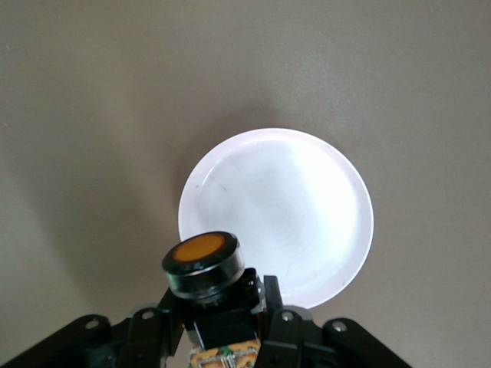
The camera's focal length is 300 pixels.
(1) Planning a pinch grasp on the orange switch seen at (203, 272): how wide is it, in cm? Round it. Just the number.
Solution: 3
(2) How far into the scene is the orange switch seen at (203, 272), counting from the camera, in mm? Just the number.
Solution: 119
